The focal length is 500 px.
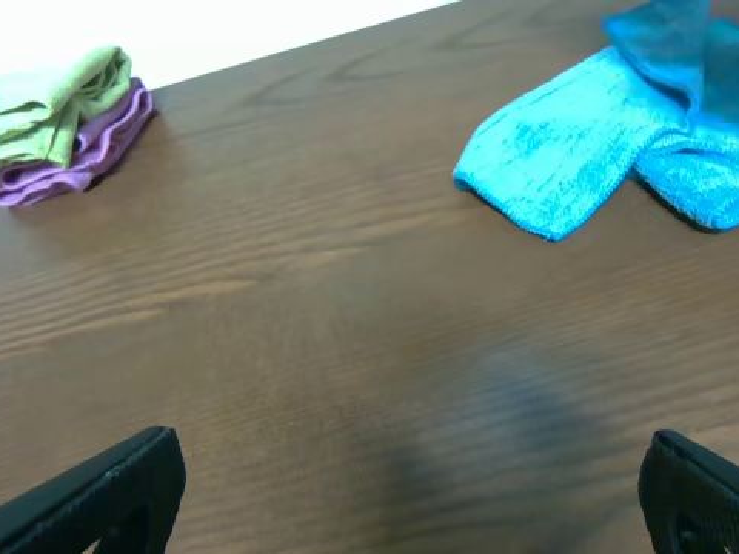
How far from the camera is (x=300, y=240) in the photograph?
1.118 feet

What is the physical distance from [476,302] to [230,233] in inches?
7.43

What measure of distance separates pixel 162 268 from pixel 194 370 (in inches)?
3.94

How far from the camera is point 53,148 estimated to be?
0.409 m

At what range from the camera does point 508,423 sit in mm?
222

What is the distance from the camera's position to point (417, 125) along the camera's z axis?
1.329ft

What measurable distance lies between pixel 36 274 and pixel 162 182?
11.7cm

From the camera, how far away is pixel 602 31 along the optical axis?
0.445 metres

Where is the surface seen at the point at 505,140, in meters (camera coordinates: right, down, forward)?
(0.092, -0.091, 0.330)

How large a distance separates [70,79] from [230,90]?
0.511 ft

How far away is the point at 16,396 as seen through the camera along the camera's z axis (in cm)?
30.6

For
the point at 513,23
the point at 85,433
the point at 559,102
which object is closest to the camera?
the point at 85,433

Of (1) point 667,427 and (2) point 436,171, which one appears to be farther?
(2) point 436,171

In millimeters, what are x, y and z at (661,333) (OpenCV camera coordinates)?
(143, 27, 233)

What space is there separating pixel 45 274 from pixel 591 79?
0.423m

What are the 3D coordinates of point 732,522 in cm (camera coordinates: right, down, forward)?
(5.1, 3.4, 6.6)

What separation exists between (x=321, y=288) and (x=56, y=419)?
0.162m

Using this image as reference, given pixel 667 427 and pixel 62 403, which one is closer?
pixel 667 427

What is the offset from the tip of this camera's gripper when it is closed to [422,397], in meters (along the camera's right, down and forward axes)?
(0.020, 0.025, 0.147)

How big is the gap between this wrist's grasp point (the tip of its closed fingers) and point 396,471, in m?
0.136

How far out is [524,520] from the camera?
0.194 meters

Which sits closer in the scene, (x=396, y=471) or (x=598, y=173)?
(x=396, y=471)

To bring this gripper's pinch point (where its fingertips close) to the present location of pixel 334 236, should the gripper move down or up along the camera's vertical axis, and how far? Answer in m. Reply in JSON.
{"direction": "up", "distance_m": 0.061}

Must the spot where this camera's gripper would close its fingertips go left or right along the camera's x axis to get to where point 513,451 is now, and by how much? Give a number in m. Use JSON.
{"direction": "right", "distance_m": 0.057}

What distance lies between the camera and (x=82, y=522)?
0.235 ft

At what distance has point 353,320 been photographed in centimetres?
28.4

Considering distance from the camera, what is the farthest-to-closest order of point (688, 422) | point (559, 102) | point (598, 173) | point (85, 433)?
point (559, 102)
point (598, 173)
point (85, 433)
point (688, 422)
